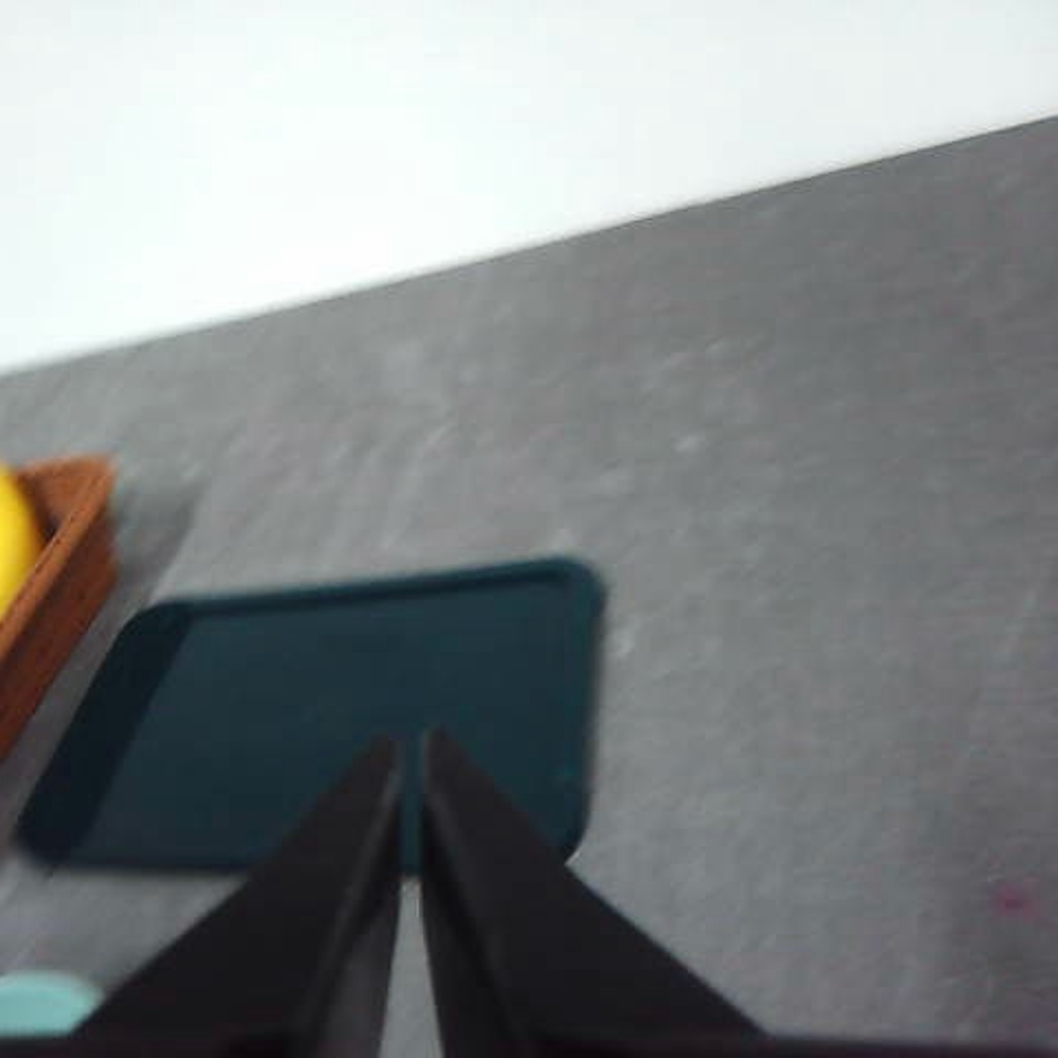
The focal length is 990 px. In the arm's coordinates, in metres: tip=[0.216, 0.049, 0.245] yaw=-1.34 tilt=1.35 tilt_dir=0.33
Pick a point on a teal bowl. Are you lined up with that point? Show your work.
Teal bowl: at (42, 1001)
Where the gripper would land, going straight down: below the picture
Error right in the picture ≈ -0.197 m
Error up in the picture ≈ 0.096 m
Picture right, in the arm's axes = (cos(yaw), sin(yaw)) = (cos(-1.34), sin(-1.34)) = (0.229, -0.973)
Picture up, in the arm's axes = (-sin(yaw), cos(yaw)) = (0.973, 0.229)
Move = error right × picture right + error up × picture up = -0.197 × (0.229, -0.973) + 0.096 × (0.973, 0.229) = (0.048, 0.214) m
New position = tip + move = (0.216, 0.049) + (0.048, 0.214) = (0.264, 0.263) m
Distance to move = √(0.048² + 0.214²) = 0.219 m
Lined up (within 0.02 m)? 0.219 ≥ 0.02, so no
